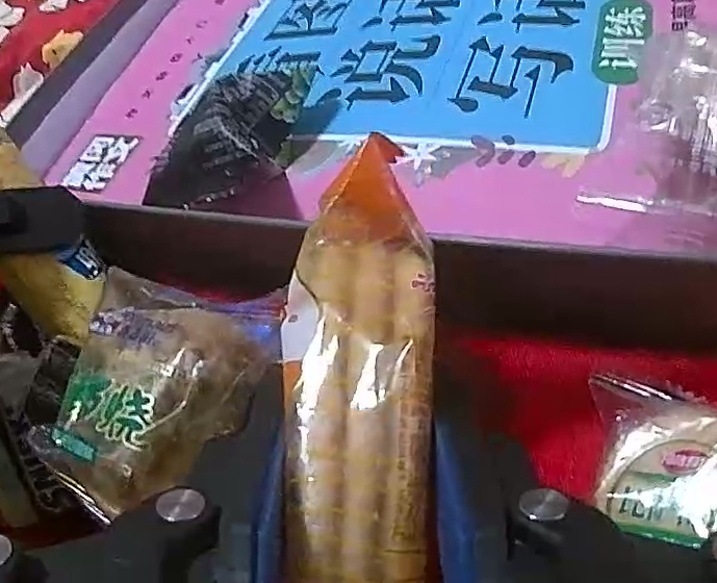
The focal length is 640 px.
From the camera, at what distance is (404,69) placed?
217 mm

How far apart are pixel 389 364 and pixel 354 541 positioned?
29 mm

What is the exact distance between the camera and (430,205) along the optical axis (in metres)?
0.18

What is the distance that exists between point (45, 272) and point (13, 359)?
0.03m

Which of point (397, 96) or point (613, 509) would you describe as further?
point (397, 96)

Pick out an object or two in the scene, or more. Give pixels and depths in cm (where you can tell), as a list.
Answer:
- black packet (236, 125): 18.5 cm
- long orange packet (360, 407): 10.0 cm
- clear wrapped sweet (715, 125)
- round cake pack (684, 470): 10.3 cm
- green-labelled pack (131, 384): 12.6 cm

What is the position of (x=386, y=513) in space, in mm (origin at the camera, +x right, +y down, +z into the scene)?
(4, 34, 94)

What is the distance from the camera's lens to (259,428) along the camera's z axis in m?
0.10

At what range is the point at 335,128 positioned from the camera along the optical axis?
0.691 ft

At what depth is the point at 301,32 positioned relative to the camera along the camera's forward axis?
25.8cm

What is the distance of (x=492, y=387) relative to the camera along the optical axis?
14.2 centimetres

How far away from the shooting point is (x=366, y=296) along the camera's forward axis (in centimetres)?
10.8

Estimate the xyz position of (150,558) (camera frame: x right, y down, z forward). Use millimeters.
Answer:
(-26, 34, 72)

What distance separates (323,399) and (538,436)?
0.189 ft

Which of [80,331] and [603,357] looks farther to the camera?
[80,331]

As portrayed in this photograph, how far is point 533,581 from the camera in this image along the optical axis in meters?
0.07

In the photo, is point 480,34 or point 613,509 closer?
point 613,509
